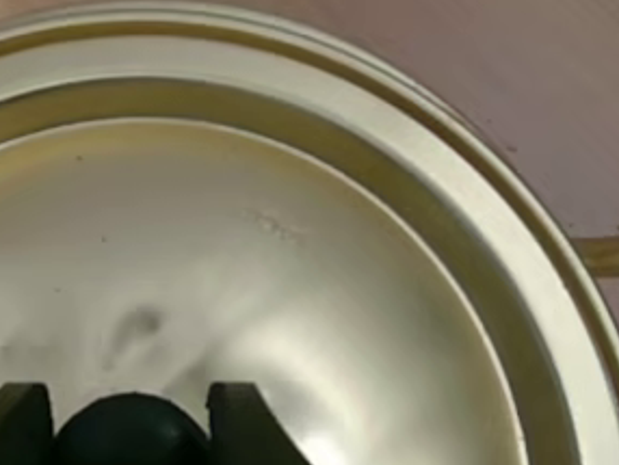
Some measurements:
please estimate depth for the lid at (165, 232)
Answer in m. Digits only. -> 0.146
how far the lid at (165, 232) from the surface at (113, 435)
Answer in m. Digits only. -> 0.040
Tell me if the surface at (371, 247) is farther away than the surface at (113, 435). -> Yes
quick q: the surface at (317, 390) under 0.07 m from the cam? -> No
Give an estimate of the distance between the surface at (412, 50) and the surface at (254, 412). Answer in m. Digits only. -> 0.151
